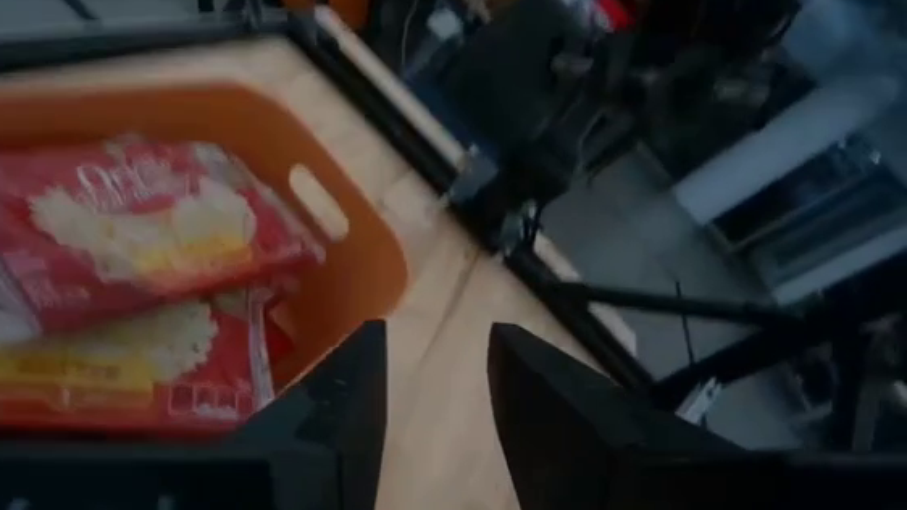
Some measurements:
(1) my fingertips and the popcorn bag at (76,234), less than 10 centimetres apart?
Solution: Nope.
